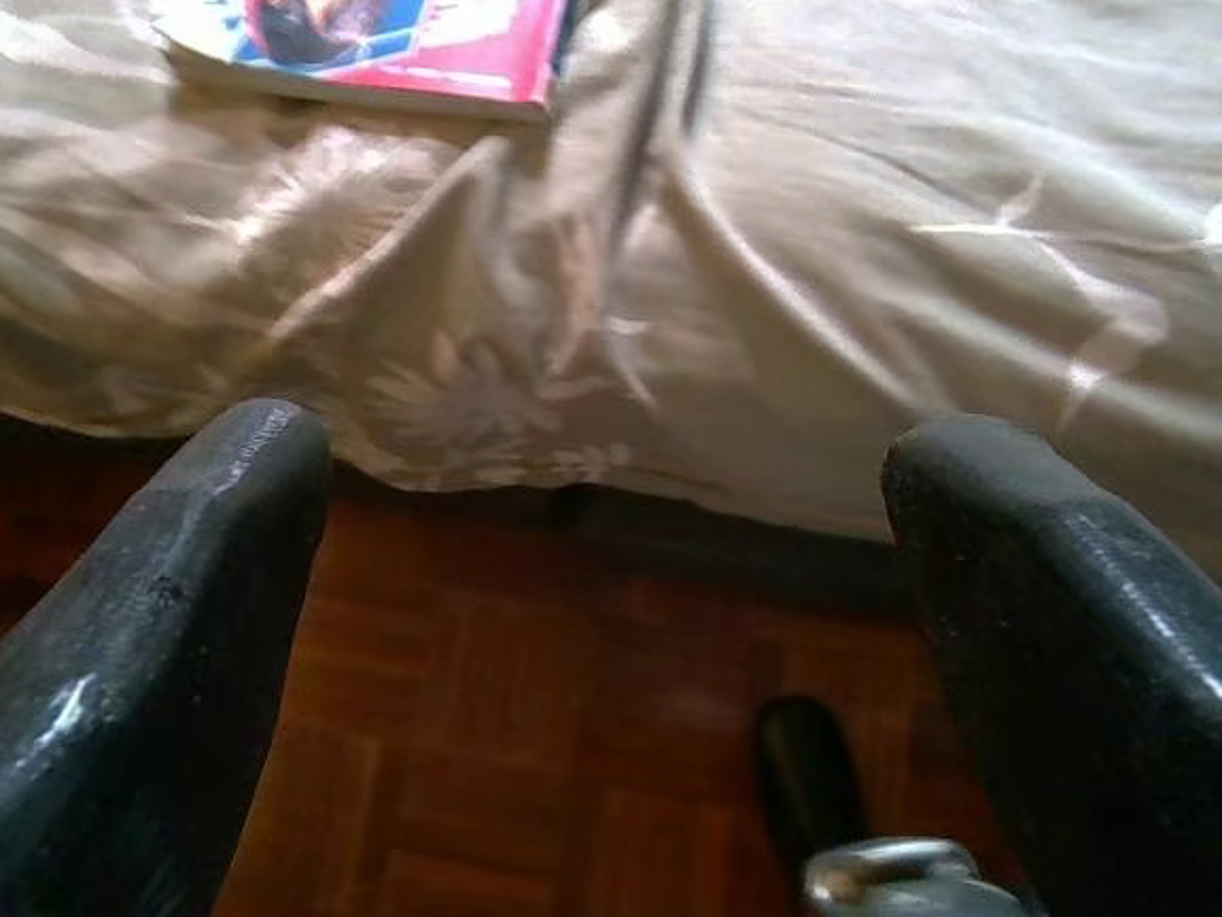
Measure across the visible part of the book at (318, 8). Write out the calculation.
Physical span ≈ 15.8 cm
Edge pixels: (164, 8), (567, 8)
Span in pixels = 567 − 164 = 403 px
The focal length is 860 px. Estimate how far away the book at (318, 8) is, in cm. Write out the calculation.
Depth = focal length × physical span ÷ span in pixels = 860 × 15.8 ÷ 403 = 33.7 cm
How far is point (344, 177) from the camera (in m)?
0.310
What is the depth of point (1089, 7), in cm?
31.4
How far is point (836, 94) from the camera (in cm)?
31.0
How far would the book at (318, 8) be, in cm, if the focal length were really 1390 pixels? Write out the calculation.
Depth = focal length × physical span ÷ span in pixels = 1390 × 15.8 ÷ 403 = 54.5 cm
